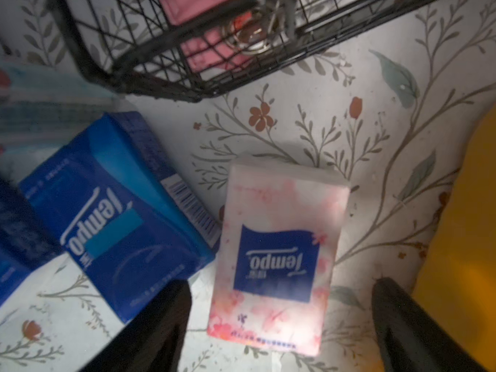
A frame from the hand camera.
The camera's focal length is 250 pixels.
Please give the horizontal and the vertical move that line up the jaws with the blue packet at column 112, row 201. Answer in centimetres. Answer in JSON. Positive means right and up. -> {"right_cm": -6.7, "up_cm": 2.5}
How far does the hand need to go straight ahead to be even with the blue packet at column 112, row 201 in centimetres? Answer in JSON. -> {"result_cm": 1.9}
